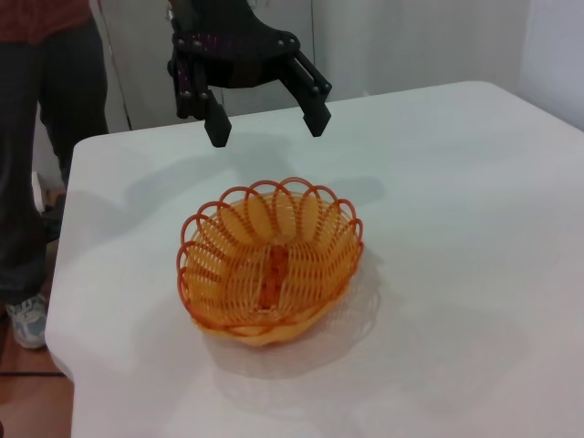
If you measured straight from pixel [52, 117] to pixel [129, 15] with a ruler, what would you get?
Approximately 580 millimetres.
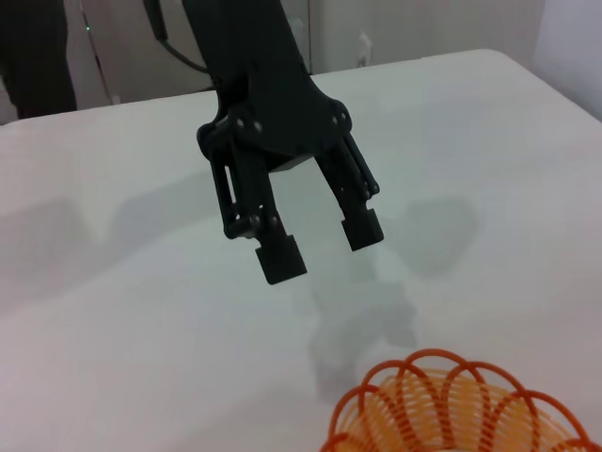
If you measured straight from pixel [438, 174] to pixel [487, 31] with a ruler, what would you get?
Approximately 406 millimetres.
